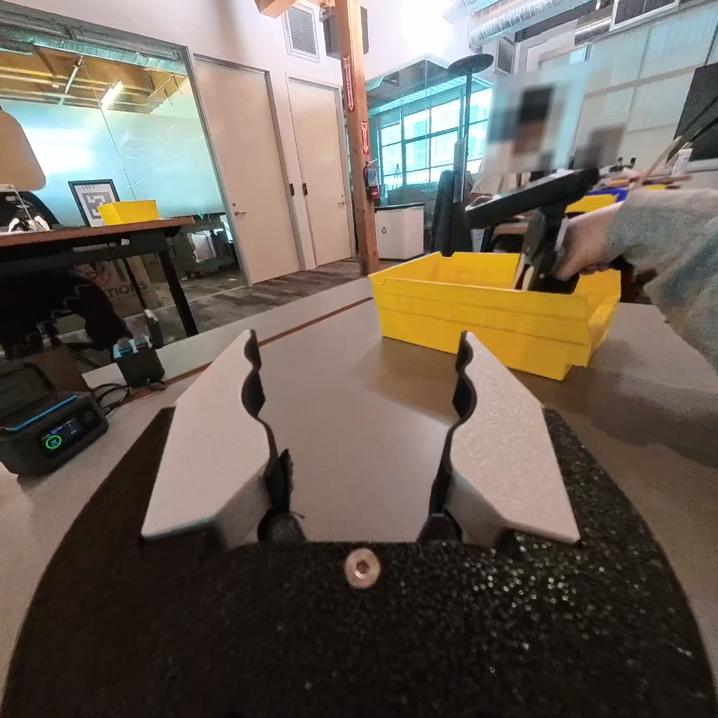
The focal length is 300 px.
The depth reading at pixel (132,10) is 2.69 m.
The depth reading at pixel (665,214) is 0.25 m.
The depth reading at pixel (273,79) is 3.71 m.
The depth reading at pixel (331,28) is 4.01 m.
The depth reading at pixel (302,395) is 0.37 m.
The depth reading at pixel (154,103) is 3.04 m.
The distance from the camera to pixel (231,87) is 3.45 m.
